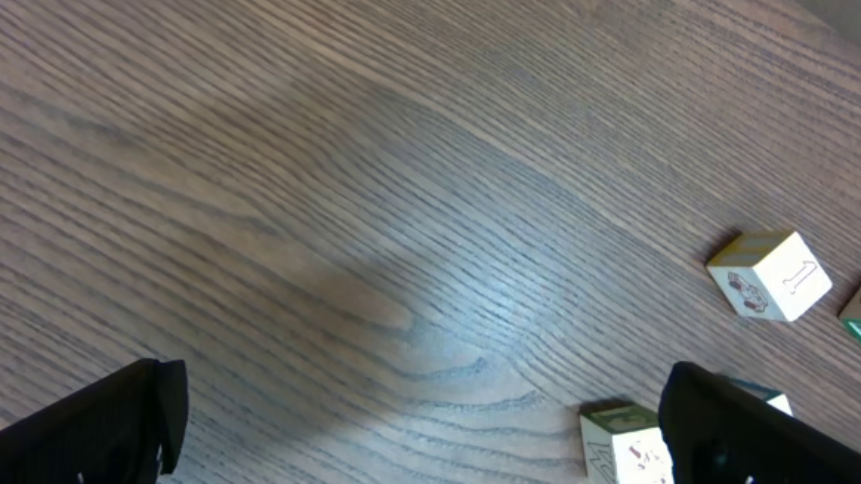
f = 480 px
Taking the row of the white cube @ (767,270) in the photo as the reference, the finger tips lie below it.
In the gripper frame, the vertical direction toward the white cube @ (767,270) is down.
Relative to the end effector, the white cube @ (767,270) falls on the right.
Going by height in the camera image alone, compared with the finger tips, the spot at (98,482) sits lower.
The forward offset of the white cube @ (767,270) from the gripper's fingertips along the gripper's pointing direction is 110 mm.
